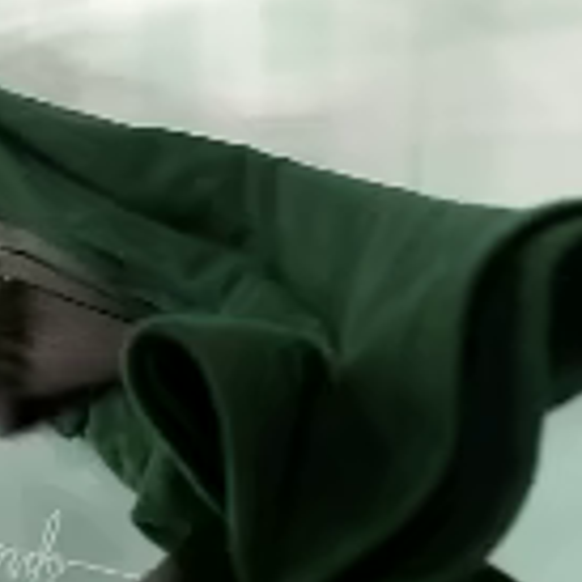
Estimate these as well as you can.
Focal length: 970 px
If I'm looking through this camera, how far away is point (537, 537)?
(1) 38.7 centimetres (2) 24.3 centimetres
1
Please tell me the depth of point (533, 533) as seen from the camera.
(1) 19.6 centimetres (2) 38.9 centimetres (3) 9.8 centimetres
2
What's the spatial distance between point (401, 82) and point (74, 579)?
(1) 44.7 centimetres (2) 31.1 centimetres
2
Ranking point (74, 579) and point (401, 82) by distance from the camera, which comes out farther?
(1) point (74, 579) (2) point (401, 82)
1
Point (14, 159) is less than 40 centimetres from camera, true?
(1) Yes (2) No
2
